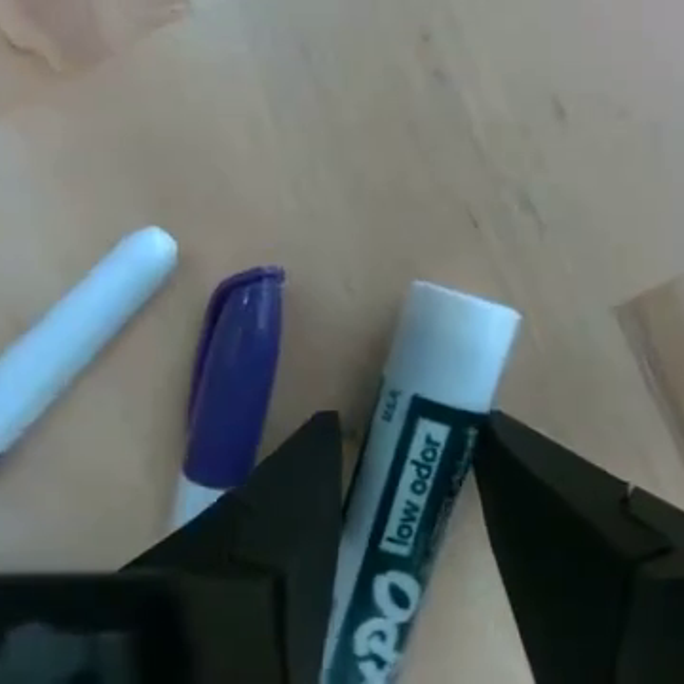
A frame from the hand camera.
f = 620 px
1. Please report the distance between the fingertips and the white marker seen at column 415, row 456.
The white marker seen at column 415, row 456 is located 15mm from the end effector's fingertips.
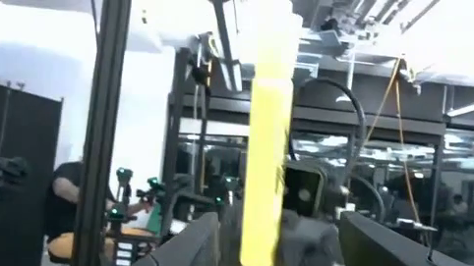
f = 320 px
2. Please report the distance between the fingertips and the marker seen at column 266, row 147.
The marker seen at column 266, row 147 is located 42mm from the end effector's fingertips.
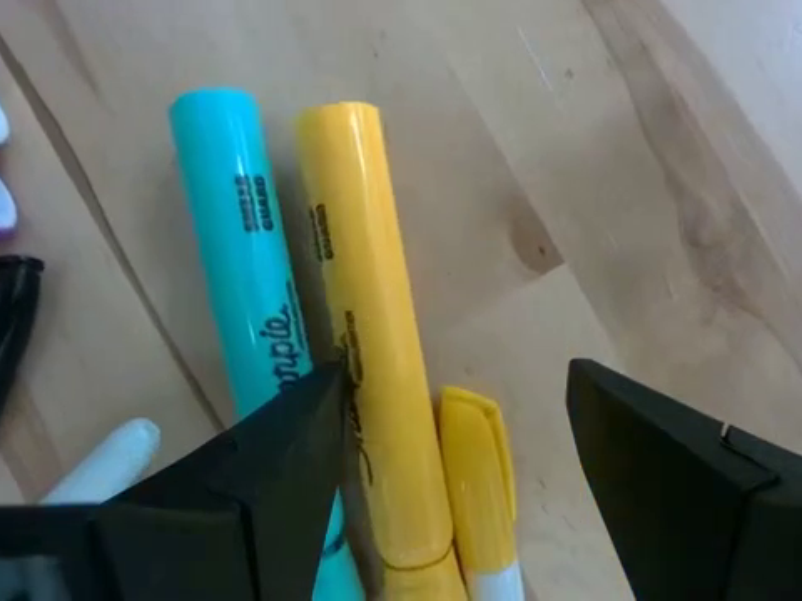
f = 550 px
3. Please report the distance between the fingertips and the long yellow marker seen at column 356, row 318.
The long yellow marker seen at column 356, row 318 is located 26mm from the end effector's fingertips.
